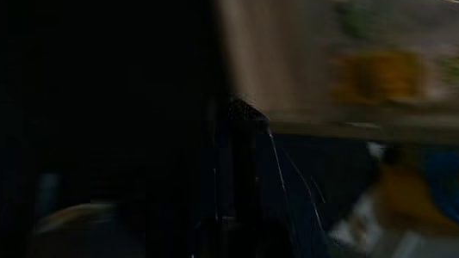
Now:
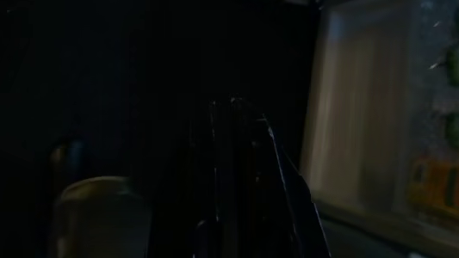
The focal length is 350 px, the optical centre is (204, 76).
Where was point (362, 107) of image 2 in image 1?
[269, 16]
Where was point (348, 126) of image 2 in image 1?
[262, 39]
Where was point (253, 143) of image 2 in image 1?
on the gripper
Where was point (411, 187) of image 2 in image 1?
[331, 86]
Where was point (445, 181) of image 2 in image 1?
[359, 73]
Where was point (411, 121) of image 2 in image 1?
[314, 22]
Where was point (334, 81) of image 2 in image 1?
out of view
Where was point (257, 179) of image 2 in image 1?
on the gripper
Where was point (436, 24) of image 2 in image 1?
out of view
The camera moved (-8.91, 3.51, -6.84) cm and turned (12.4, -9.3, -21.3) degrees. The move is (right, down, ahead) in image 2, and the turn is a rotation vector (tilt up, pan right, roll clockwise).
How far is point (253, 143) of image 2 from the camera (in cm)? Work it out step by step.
In image 1: it moves with the camera, so can't triangulate
Depth by eye ≈ 7.7 cm
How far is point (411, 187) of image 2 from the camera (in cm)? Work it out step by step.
In image 1: (331, 86)
Lens distortion: small
With the camera's turn undone = (331, 86) rotated by (-12.4, 9.3, 21.3) degrees = (377, 229)
Parallax in y = 229 - 187 = 42 px
Pixels from centre = 229 - 76 = 153 px
Depth = (focal length * move down - pixels from centre * move ahead) / parallax = (350 * 3.51 - 153 * (-6.84)) / 42 = (1228.5 - (-1046.52)) / 42 = 2275.02 / 42 = 54.2 cm
